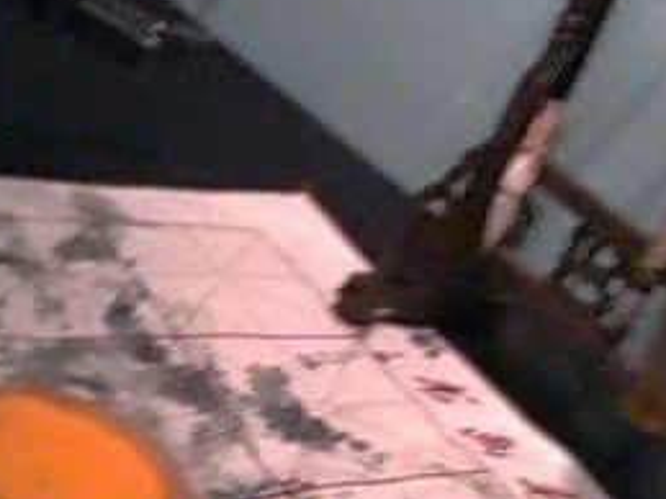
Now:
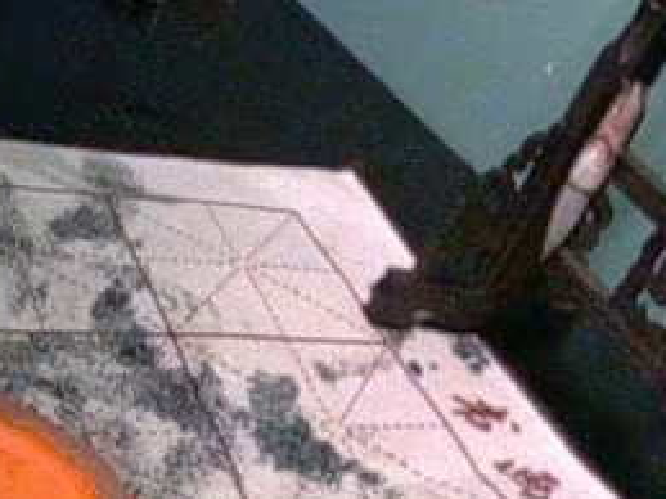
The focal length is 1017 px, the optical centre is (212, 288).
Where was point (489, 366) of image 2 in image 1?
[444, 352]
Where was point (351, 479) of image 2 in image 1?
[345, 446]
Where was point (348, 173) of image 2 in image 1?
[301, 196]
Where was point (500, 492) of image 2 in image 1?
[468, 451]
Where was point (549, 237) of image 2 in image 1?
[486, 238]
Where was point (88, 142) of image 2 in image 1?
[73, 178]
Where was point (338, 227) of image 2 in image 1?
[299, 242]
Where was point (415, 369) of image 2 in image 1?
[382, 357]
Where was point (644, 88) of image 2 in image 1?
[560, 104]
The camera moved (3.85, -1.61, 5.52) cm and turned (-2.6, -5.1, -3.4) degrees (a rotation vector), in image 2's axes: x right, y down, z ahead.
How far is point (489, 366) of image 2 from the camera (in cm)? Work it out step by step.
In image 1: (444, 352)
Lens distortion: small
Without the rotation = (444, 352) rotated by (2.6, 5.1, 3.4) degrees = (538, 323)
Disparity in x = 538 - 489 = 49 px
Pixels from centre = 538 - 212 = 326 px
Depth = (focal length * move right - pixels from centre * move ahead) / disparity = (1017 * 3.85 - 326 * 5.52) / 49 = (3915.45 - 1799.52) / 49 = 2115.93 / 49 = 43.2 cm
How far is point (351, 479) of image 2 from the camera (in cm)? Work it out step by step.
In image 1: (345, 446)
Lens distortion: small
Without the rotation = (345, 446) rotated by (2.6, 5.1, 3.4) degrees = (429, 411)
Disparity in x = 429 - 351 = 78 px
Pixels from centre = 429 - 212 = 217 px
Depth = (focal length * move right - pixels from centre * move ahead) / disparity = (1017 * 3.85 - 217 * 5.52) / 78 = (3915.45 - 1197.84) / 78 = 2717.61 / 78 = 34.8 cm
